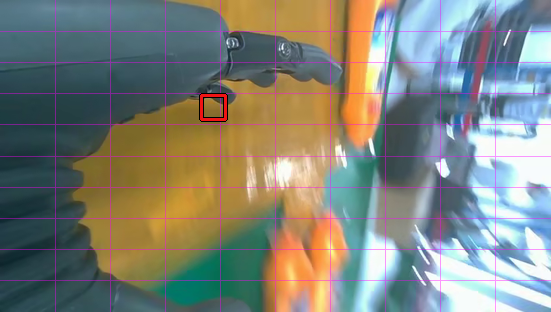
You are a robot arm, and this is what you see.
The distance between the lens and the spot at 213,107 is 29cm.
